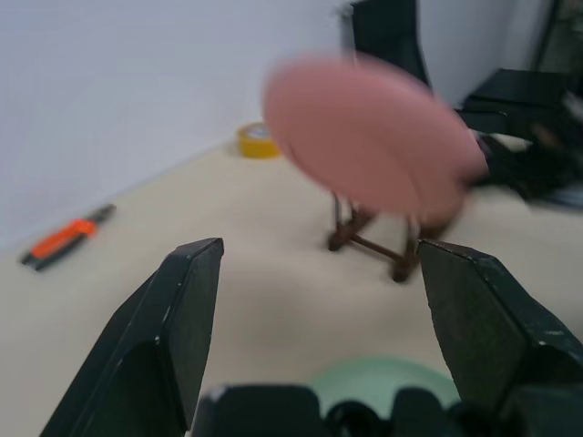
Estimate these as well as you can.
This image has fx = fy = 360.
Query: distance pixel (240, 132) and pixel (106, 344)
Report lengths in cm. Tell me briefly.
Result: Estimated: 72.9 cm.
Query: Depth estimate for pixel (137, 302), please. Report lengths in cm. Tell me briefly.
Result: Its depth is about 6.6 cm.
Query: Let me know the depth of pixel (453, 190). Report lengths in cm. Tell me briefly.
Result: Its depth is about 27.5 cm.
Query: How far back from pixel (487, 327) is pixel (423, 234) along the optical axis in cm? Tell me briefly.
Result: Estimated 40.1 cm.
Query: Please determine how far apart pixel (137, 302) and pixel (453, 190) are. Report lengths in cm. Tell me briefly.
Result: 26.2 cm
Query: the depth at pixel (240, 132) in cm? Tell me briefly.
Result: The camera is 75.6 cm from pixel (240, 132).
Query: Pixel (21, 260) is less than 30 cm from camera, true? Return a boolean.
Result: False
Query: What's the depth to pixel (106, 344) in cm? Tell me briefly.
Result: The depth is 6.1 cm.
